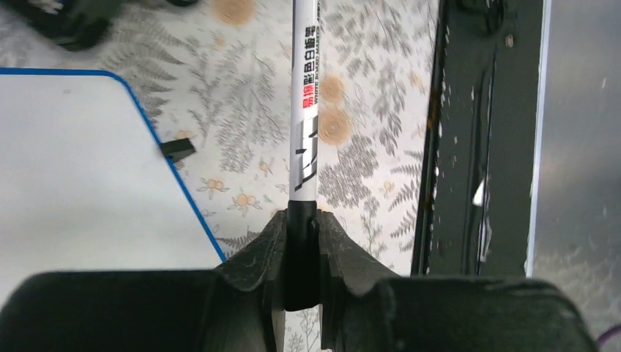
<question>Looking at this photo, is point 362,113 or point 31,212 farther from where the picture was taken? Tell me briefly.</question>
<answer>Of the two, point 362,113 and point 31,212, the farther is point 362,113.</answer>
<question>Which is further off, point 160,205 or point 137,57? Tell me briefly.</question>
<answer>Between point 160,205 and point 137,57, the one lying at greater depth is point 137,57.</answer>
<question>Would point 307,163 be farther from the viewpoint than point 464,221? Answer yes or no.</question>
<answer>no</answer>
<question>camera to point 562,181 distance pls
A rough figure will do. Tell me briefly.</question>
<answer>Along the camera's viewing axis, point 562,181 is 37 cm out.</answer>
